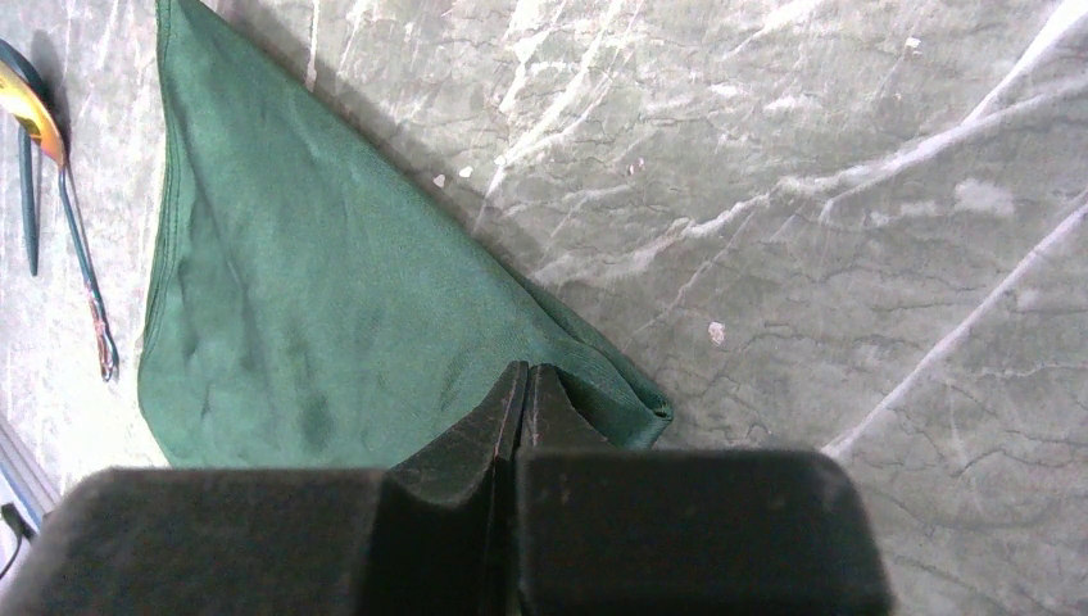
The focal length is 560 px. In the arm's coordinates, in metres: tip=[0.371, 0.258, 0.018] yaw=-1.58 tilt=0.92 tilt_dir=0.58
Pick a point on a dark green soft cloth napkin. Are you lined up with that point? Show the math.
Dark green soft cloth napkin: at (341, 321)
Spot straight below the gripper: (550, 369)
Offset right in the picture: about -0.096 m
Offset up in the picture: about 0.003 m
Picture right, in the arm's axes = (cos(yaw), sin(yaw)) = (cos(-1.58), sin(-1.58)) = (-0.009, -1.000)
Picture up, in the arm's axes = (-sin(yaw), cos(yaw)) = (1.000, -0.009)
Move = offset right * picture right + offset up * picture up = -0.096 * (-0.009, -1.000) + 0.003 * (1.000, -0.009) = (0.004, 0.096) m
New position = tip + move = (0.371, 0.258) + (0.004, 0.096) = (0.375, 0.354) m
Length of the move = sqrt(0.004^2 + 0.096^2) = 0.096 m
Lined up (within 0.02 m)? 0.096 >= 0.02, so no
